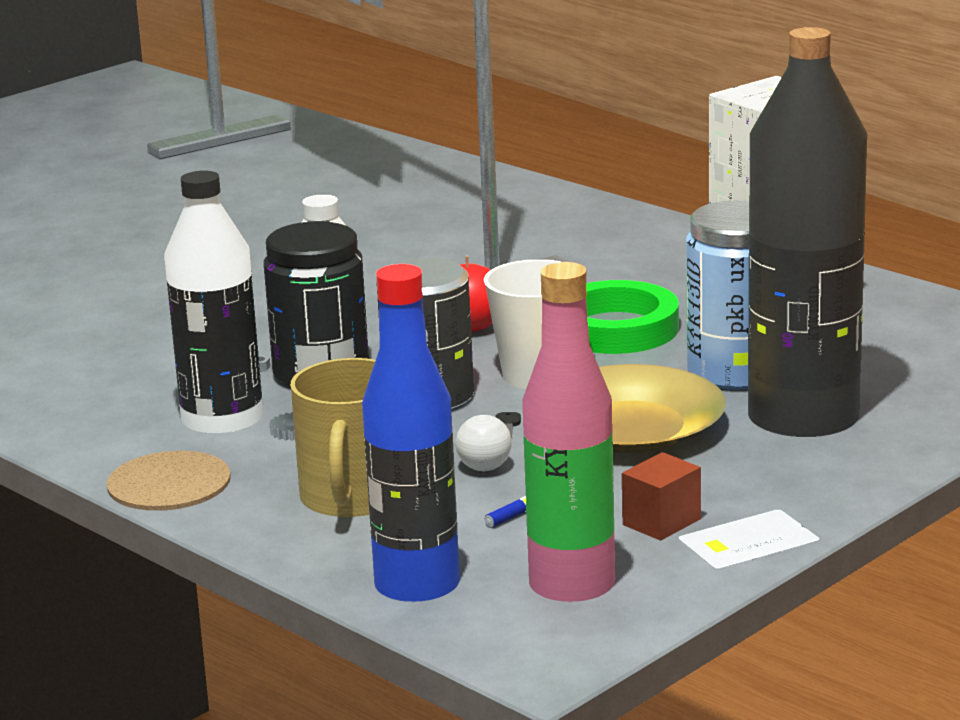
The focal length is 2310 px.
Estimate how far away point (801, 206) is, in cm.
171.8
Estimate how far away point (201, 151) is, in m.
2.502
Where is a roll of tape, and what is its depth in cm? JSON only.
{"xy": [630, 330], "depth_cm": 194.9}
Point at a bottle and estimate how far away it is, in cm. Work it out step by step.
Position in the image: (212, 313)
Opposite edges: (198, 171), (224, 432)
Apparent span = sqrt((224 - 198)^2 + (432 - 171)^2) = 262 px
Real span: about 21.2 cm
Distance = focal length * real span / apparent span = 2310 * 21.2 / 262 = 186.9 cm
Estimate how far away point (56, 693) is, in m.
3.016
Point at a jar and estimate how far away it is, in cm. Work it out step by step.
Position in the image: (314, 296)
Opposite edges: (267, 306), (364, 298)
Apparent span = sqrt((364 - 267)^2 + (306 - 298)^2) = 97 px
Real span: about 8.0 cm
Distance = focal length * real span / apparent span = 2310 * 8.0 / 97 = 190.5 cm
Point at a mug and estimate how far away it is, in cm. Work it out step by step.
Position in the image: (332, 436)
Opposite edges: (327, 514), (333, 360)
Apparent span = sqrt((333 - 327)^2 + (514 - 360)^2) = 154 px
Real span: about 11.9 cm
Distance = focal length * real span / apparent span = 2310 * 11.9 / 154 = 178.5 cm
